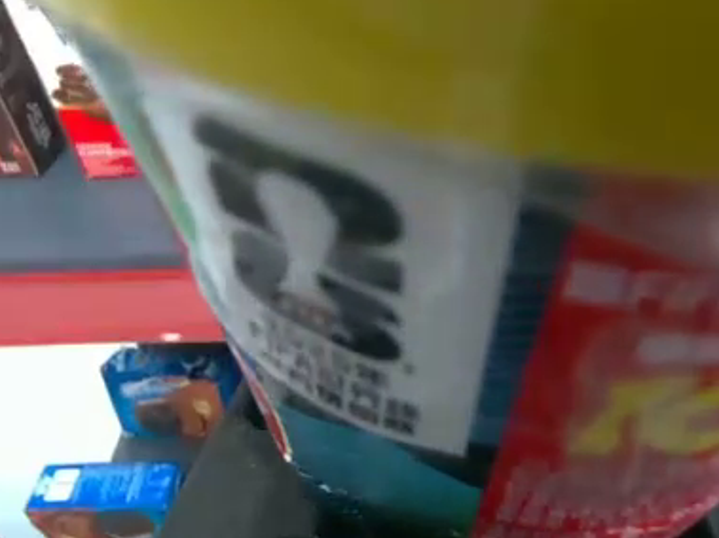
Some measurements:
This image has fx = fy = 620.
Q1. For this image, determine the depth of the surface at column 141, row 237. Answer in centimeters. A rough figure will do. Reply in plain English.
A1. The depth of the surface at column 141, row 237 is 35 cm.

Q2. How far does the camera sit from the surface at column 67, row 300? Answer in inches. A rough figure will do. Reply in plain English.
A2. In this image, the depth of the surface at column 67, row 300 is roughly 13 in.

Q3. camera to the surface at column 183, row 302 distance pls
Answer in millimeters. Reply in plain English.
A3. The surface at column 183, row 302 has a depth from the camera of 328 mm.

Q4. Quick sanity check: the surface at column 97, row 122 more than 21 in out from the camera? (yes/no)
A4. no

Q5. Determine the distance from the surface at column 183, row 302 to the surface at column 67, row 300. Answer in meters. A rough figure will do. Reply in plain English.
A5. The segment joining the surface at column 183, row 302 and the surface at column 67, row 300 has a length of 0.06 m.

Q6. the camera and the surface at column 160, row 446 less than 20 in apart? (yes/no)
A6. no

